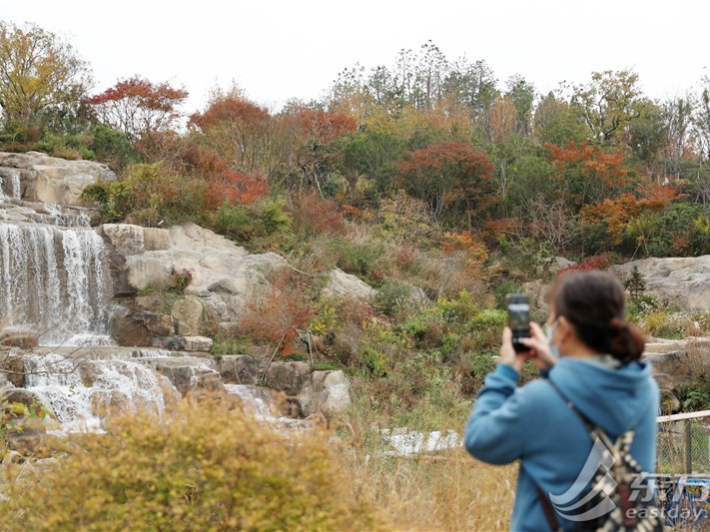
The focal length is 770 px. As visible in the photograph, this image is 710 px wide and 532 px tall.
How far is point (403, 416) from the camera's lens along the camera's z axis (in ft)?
25.3

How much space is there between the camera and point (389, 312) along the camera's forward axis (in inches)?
591

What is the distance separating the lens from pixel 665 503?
511 cm

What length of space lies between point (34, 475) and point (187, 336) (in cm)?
929

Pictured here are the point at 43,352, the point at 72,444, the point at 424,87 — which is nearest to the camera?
the point at 72,444

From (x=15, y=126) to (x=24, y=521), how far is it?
18822 millimetres

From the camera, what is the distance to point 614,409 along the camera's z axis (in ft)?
6.34

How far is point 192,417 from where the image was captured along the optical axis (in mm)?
2888

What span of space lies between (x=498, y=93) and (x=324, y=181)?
49.4ft

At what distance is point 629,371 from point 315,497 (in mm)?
1312

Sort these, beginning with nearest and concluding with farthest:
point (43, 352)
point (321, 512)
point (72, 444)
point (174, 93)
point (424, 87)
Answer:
point (321, 512) < point (72, 444) < point (43, 352) < point (174, 93) < point (424, 87)

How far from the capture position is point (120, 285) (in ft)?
46.4

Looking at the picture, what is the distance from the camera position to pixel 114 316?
537 inches

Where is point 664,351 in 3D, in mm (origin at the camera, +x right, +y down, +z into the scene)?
(5302, 1471, 13180)

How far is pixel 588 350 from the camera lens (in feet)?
6.49

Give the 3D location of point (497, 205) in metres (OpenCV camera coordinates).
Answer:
(4.11, -1.75, 22.20)

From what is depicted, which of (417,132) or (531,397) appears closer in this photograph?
(531,397)

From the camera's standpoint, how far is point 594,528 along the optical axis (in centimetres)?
197

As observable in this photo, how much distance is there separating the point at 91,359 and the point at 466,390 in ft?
19.5

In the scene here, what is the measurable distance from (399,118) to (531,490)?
96.9ft

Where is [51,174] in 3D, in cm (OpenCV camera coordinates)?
(-679, -206, 1731)
